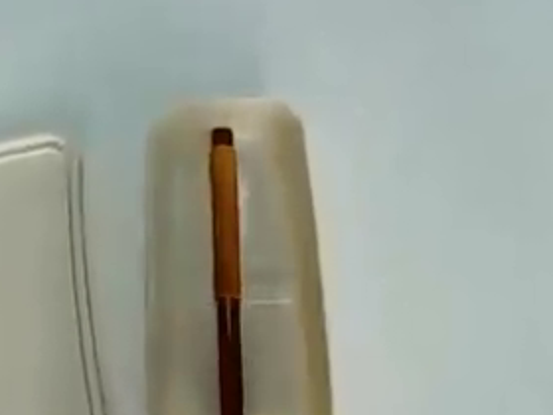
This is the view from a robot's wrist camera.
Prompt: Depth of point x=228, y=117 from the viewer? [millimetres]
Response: 162 mm

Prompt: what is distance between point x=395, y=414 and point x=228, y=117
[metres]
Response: 0.128 m

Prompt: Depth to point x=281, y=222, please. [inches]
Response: 5.7 in

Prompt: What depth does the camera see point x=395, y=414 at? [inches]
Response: 5.1 in

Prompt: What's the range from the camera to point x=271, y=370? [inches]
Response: 4.9 in

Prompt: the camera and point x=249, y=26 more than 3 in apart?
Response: Yes

